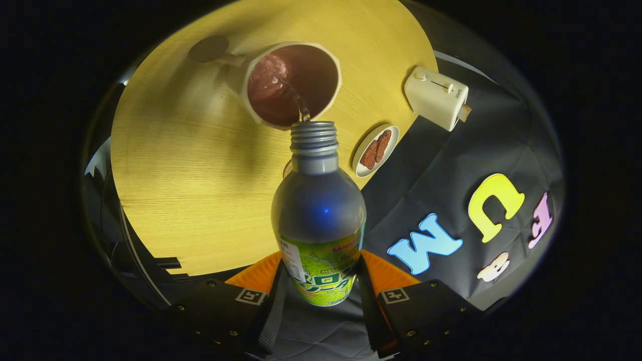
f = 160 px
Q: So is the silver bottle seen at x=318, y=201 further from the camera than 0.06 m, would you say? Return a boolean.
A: true
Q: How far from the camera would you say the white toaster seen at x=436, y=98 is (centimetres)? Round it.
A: approx. 28 cm
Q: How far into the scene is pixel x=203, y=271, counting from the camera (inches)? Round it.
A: approx. 14 in
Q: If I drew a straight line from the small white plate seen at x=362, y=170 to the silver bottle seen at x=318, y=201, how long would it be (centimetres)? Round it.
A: approx. 45 cm
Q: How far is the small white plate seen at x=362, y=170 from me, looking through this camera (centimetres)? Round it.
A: approx. 52 cm
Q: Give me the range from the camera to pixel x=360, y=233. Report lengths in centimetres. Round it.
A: approx. 10 cm
